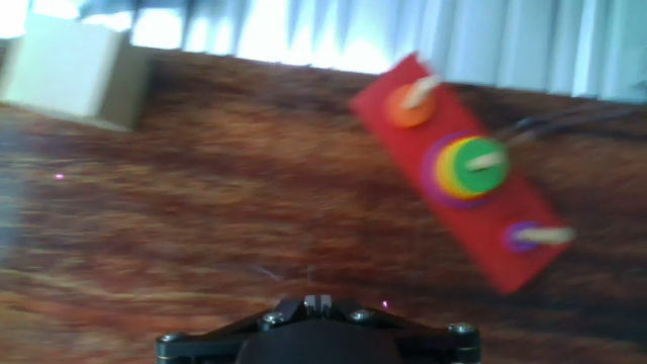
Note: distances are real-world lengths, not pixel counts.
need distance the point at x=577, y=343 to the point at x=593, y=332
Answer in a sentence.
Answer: The estimated distance from the point at x=593, y=332 to the point at x=577, y=343 is 14 millimeters.
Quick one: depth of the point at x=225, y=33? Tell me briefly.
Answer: The scene depth at the point at x=225, y=33 is 348 millimeters.
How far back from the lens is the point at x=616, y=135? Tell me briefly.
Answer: The point at x=616, y=135 is at a depth of 342 millimeters.
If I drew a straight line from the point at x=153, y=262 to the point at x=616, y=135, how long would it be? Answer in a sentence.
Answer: The straight-line distance between the point at x=153, y=262 and the point at x=616, y=135 is 354 millimeters.
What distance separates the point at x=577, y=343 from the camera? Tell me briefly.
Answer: The point at x=577, y=343 is at a depth of 332 millimeters.
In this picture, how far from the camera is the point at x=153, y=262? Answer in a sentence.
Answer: The range from the camera to the point at x=153, y=262 is 332 millimeters.
